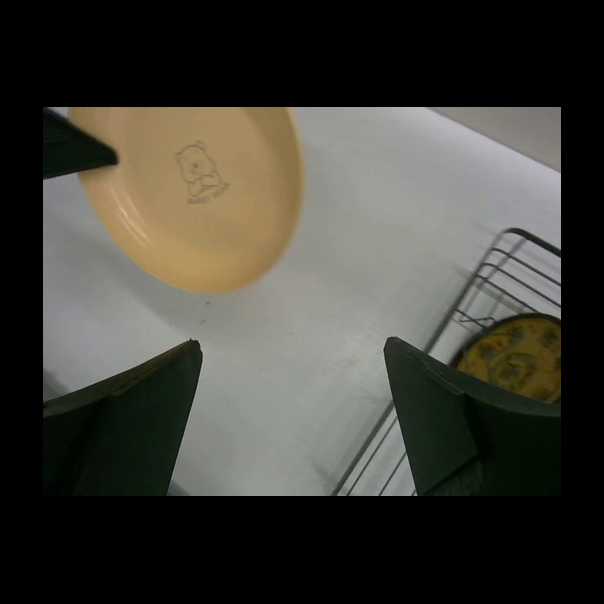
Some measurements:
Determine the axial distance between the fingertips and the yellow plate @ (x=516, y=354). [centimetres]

approximately 10.2 centimetres

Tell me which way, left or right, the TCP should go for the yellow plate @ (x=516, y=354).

right

